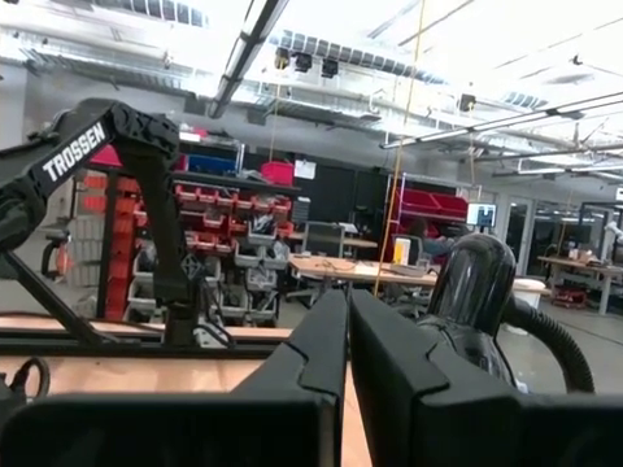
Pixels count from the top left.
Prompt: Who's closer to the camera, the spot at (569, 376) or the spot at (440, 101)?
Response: the spot at (569, 376)

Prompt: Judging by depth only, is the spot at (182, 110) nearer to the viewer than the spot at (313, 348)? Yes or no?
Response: no

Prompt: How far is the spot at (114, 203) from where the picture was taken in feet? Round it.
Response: 8 ft

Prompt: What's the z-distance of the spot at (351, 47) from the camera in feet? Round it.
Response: 13 ft

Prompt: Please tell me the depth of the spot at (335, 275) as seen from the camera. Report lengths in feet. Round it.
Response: 8 ft

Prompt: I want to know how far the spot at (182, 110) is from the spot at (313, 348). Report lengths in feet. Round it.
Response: 17 ft

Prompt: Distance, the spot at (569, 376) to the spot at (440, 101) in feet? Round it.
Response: 17 ft

